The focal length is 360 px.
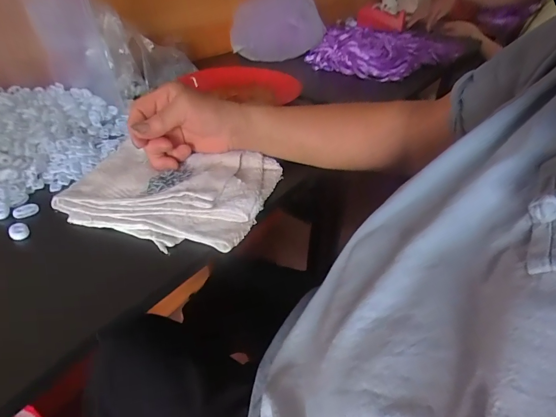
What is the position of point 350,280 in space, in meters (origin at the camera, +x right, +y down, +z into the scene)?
(0.050, 0.049, 0.249)

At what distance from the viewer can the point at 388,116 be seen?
43.1 cm

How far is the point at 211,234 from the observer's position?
0.350m

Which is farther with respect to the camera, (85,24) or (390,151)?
(85,24)

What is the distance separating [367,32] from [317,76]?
0.241 metres

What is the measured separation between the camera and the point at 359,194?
718 mm

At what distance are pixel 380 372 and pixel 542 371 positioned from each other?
2.85 inches

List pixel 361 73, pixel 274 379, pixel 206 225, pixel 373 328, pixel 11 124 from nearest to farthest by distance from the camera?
pixel 373 328
pixel 274 379
pixel 206 225
pixel 11 124
pixel 361 73

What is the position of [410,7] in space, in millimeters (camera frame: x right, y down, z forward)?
(583, -882, 1591)

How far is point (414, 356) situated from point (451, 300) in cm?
3.4

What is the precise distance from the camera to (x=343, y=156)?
0.447 m

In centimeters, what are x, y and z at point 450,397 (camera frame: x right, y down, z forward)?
(7.0, 7.7, 14.7)

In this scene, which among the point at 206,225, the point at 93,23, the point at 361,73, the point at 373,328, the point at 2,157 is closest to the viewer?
the point at 373,328

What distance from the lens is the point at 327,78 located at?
79.6 cm

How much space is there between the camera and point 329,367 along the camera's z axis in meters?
0.201

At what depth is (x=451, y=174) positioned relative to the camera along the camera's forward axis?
0.241m

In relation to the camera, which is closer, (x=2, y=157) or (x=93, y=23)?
(x=2, y=157)

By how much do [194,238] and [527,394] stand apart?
283 mm

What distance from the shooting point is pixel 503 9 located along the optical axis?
1.431m

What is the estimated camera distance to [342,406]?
17.8cm

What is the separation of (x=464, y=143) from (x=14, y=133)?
52.0 centimetres

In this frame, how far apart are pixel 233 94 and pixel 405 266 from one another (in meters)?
0.546

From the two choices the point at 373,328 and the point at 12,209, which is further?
the point at 12,209
